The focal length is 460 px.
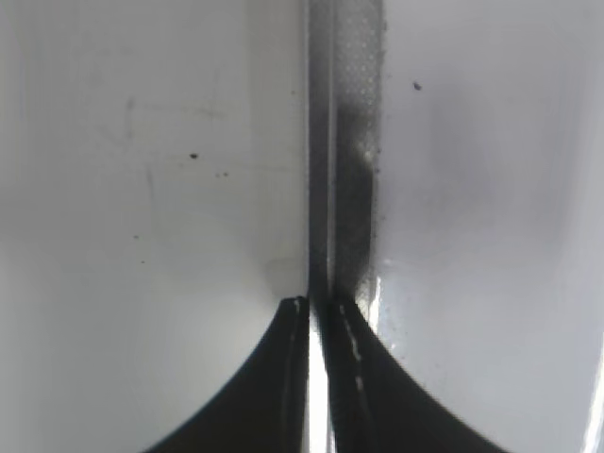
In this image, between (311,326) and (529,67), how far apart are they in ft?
0.255

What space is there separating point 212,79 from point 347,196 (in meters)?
0.039

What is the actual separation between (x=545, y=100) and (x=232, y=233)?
74mm

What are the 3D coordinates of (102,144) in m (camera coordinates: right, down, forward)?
(-0.043, -0.014, 0.101)

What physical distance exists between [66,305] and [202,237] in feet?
0.124

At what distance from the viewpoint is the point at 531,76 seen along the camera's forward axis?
0.097 metres

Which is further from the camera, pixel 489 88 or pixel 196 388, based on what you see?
pixel 196 388

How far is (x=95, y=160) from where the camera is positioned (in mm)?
102

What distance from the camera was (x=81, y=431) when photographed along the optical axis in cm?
12.9

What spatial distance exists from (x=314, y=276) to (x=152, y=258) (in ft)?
0.128

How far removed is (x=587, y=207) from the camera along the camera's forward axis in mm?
107

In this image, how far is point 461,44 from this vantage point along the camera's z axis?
0.095m

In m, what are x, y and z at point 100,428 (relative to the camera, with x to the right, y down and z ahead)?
(-0.056, 0.060, 0.129)

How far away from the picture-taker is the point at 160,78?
0.320 ft

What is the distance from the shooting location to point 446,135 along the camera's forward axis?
0.329 feet

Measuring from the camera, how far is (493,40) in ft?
0.310

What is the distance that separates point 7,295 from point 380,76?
0.331 ft

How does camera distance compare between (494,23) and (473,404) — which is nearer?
(494,23)

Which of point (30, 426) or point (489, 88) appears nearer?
point (489, 88)

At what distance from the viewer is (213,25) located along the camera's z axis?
0.311 ft

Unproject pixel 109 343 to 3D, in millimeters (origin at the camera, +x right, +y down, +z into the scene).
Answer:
(-48, 33, 117)
